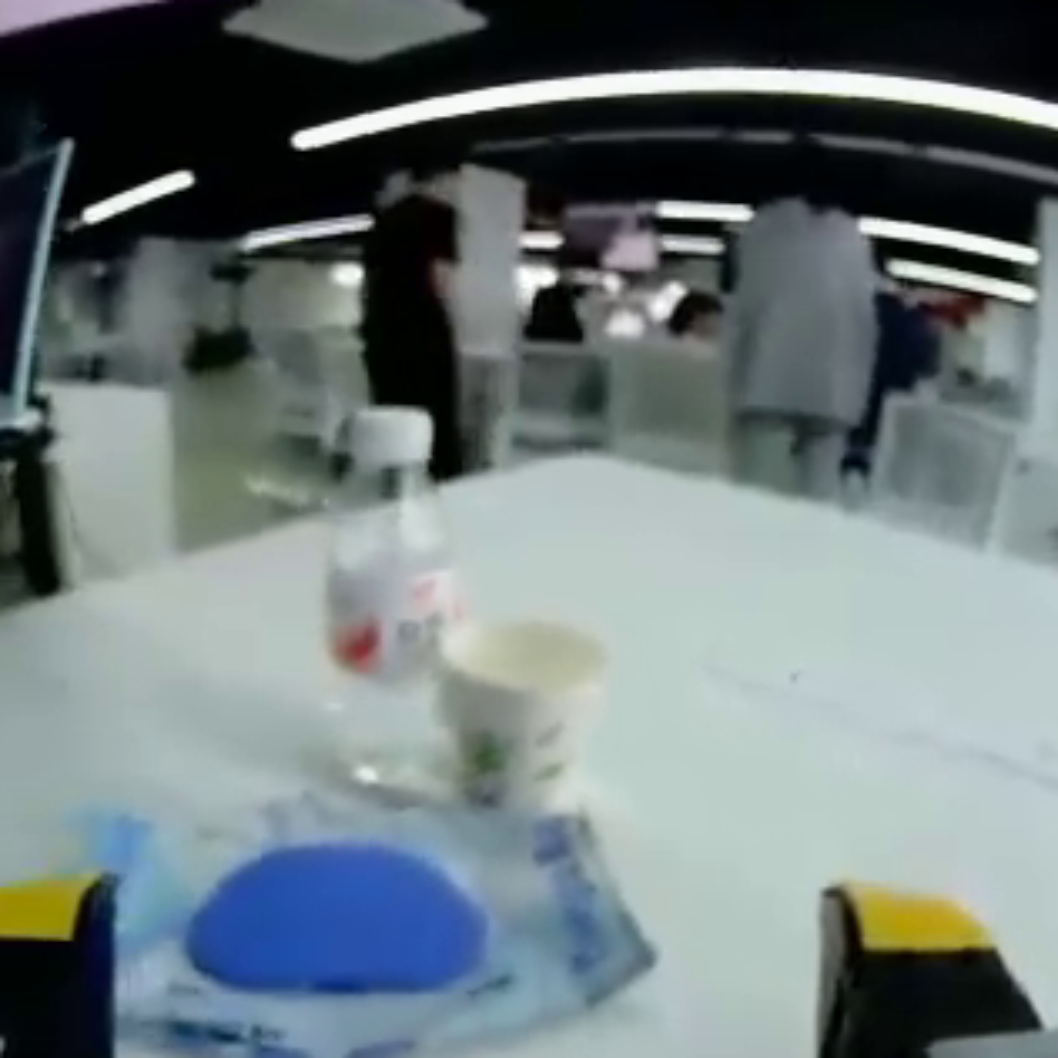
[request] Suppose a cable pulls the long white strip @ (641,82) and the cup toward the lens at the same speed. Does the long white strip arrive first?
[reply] No.
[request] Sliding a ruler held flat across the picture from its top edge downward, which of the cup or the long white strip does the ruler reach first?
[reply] The long white strip.
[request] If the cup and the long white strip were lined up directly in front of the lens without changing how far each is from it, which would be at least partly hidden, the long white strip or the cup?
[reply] The long white strip.
